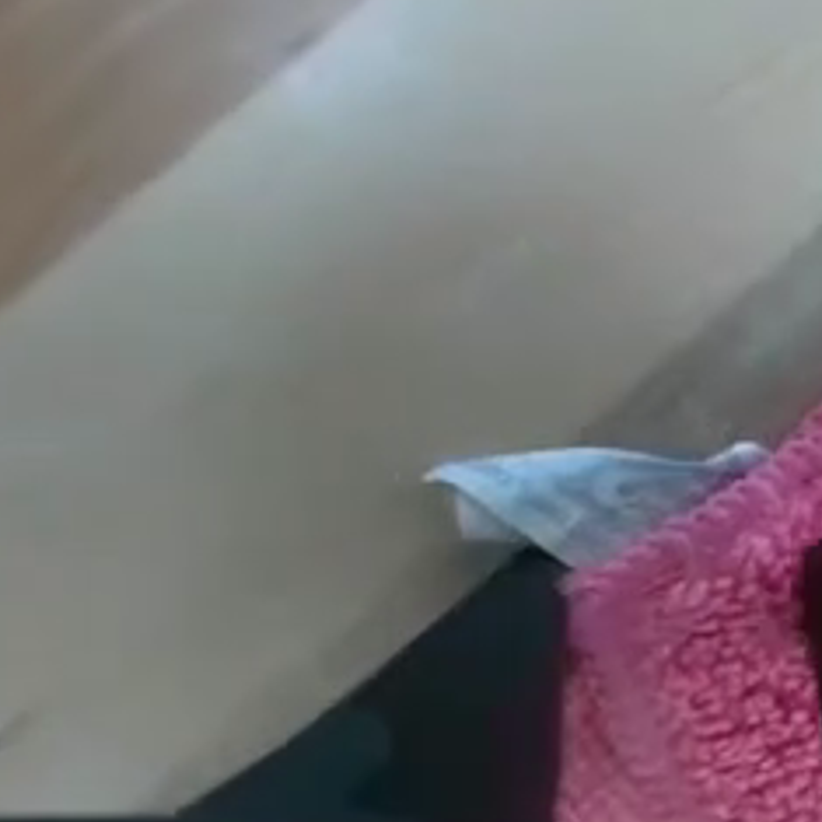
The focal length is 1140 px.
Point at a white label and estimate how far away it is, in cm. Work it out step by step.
Position in the image: (575, 494)
Opposite edges: (595, 451), (600, 563)
Size in the image = sqrt((600 - 595)^2 + (563 - 451)^2) = 112 px
Actual size: about 1.0 cm
Depth = focal length * actual size / size in the image = 1140 * 1.0 / 112 = 10.2 cm
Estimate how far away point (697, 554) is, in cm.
10.6
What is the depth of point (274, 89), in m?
0.101
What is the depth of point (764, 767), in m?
0.112
